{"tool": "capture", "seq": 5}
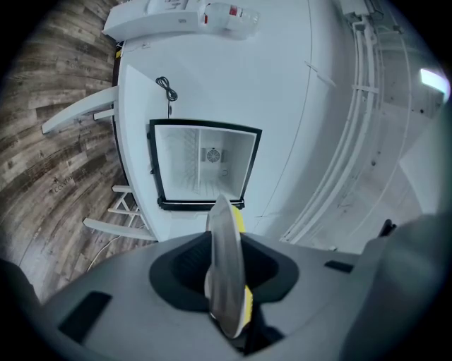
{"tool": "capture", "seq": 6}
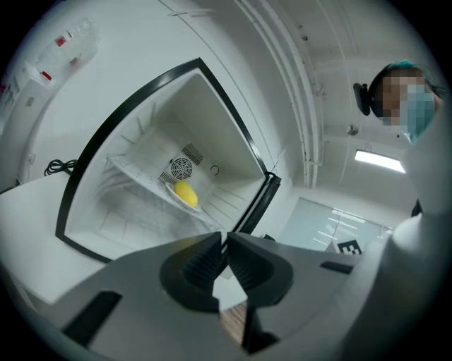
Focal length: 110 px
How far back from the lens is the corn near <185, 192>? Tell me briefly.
Close to 28 centimetres.

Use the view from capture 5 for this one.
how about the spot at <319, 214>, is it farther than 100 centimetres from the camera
yes

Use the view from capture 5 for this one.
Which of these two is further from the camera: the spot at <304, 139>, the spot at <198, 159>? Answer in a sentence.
The spot at <304, 139>, it's more distant.

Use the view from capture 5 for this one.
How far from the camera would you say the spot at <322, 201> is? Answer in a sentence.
That's 128 centimetres.

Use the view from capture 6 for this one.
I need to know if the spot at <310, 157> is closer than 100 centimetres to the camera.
no

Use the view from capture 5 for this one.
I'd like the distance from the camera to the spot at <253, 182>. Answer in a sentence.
The depth is 140 centimetres.

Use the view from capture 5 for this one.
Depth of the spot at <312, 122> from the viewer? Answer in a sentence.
It's 104 centimetres away.

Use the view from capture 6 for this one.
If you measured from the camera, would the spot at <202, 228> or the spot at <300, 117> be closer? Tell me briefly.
The spot at <202, 228>, I think.

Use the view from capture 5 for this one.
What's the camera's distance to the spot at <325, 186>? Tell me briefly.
123 centimetres or so.

